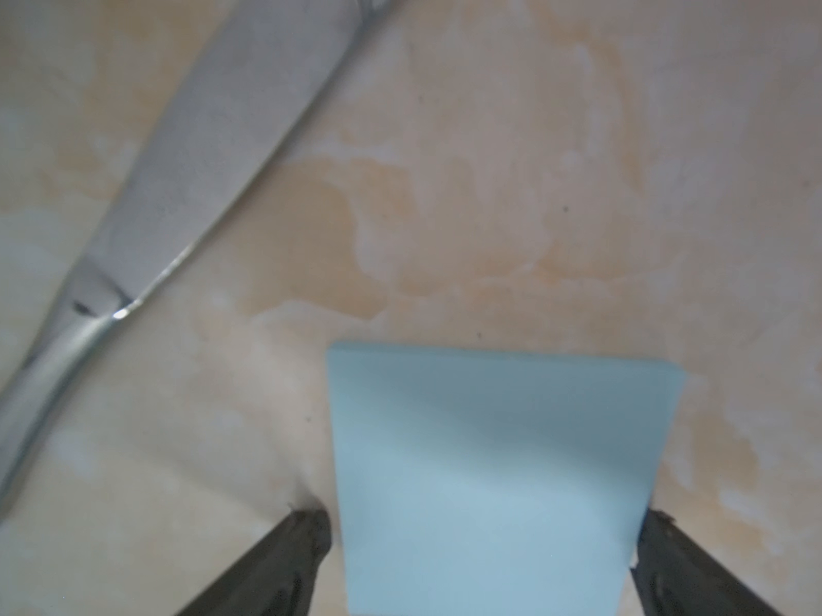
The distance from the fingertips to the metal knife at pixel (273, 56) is 0.105 m.
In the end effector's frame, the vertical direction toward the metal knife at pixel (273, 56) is up.
